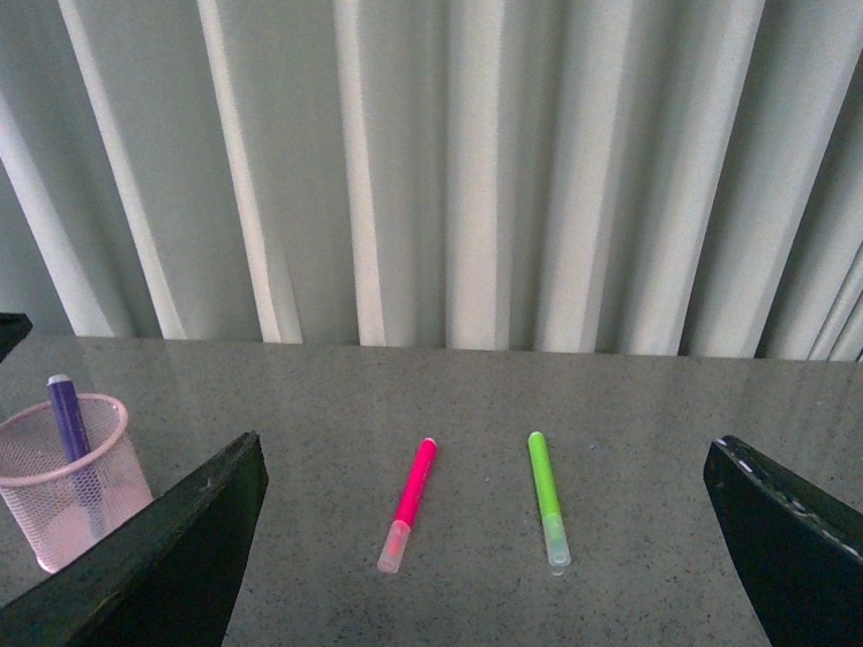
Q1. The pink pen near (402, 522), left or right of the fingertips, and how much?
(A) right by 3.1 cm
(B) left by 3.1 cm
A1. (B)

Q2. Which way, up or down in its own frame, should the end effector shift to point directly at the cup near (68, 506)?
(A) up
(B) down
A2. (B)

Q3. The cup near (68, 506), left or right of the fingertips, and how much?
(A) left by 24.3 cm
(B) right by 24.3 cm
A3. (A)

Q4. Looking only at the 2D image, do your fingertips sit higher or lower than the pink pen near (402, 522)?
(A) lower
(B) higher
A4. (B)

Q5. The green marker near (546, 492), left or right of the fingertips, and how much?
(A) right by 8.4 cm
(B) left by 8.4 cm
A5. (A)

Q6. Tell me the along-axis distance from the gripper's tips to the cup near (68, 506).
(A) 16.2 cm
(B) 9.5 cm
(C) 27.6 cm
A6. (A)

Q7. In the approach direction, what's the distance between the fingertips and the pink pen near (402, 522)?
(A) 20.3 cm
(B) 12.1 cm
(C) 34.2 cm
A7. (A)

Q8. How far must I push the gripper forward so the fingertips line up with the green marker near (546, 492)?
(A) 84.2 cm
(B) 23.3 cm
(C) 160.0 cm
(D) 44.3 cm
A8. (B)

